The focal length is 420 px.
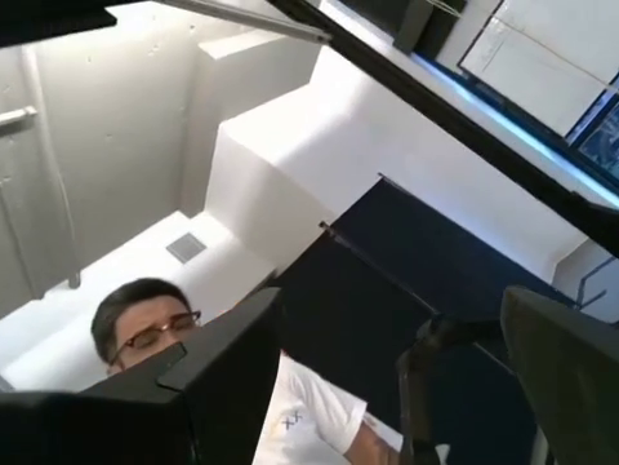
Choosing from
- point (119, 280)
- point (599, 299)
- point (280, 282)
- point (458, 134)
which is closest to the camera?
point (458, 134)

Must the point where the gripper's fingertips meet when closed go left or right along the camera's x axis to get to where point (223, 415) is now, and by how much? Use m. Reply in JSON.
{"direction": "left", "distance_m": 0.038}

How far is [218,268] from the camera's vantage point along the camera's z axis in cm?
350.9

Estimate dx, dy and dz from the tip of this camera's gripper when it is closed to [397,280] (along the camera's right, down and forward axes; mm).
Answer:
(523, 278, 2415)

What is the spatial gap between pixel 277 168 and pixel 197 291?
3.728 feet

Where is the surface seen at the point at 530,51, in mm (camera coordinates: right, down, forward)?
(1486, -1221, 2644)

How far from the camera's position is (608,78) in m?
2.463

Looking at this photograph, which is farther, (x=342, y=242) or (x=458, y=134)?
(x=342, y=242)

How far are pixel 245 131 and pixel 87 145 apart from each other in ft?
3.659

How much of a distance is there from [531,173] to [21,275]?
3.111 m

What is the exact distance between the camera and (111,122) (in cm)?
265.7

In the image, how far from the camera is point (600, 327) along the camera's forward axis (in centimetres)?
7.5

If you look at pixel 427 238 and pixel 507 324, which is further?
pixel 427 238

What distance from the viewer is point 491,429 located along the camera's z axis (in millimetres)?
2155

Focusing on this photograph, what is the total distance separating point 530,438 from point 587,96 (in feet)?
7.138

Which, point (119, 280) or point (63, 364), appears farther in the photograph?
point (119, 280)

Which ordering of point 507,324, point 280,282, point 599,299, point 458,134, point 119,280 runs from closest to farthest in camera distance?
point 507,324 → point 458,134 → point 280,282 → point 599,299 → point 119,280

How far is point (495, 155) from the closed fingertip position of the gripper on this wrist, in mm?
688

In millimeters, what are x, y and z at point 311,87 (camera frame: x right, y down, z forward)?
(29, -1317, 3818)

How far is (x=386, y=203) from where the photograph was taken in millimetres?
2914

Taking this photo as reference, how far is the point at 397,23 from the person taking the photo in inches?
132.61

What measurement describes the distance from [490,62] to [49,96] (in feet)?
8.767

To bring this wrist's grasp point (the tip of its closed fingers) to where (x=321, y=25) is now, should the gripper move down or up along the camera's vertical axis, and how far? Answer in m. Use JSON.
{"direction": "up", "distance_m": 0.401}

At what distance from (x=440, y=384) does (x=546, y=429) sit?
2.395m

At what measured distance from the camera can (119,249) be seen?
3.448 m

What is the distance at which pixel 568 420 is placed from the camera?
0.073 metres

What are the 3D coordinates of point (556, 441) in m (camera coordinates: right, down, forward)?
(0.049, 0.041, 0.077)
